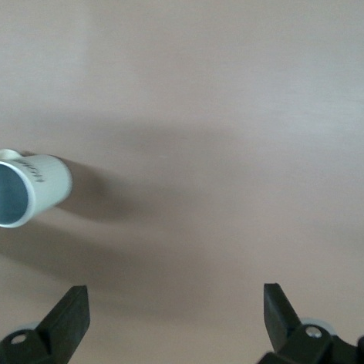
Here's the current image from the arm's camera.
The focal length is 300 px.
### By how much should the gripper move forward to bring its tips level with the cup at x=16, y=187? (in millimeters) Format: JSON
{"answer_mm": 253}

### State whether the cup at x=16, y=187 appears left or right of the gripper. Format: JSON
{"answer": "left"}

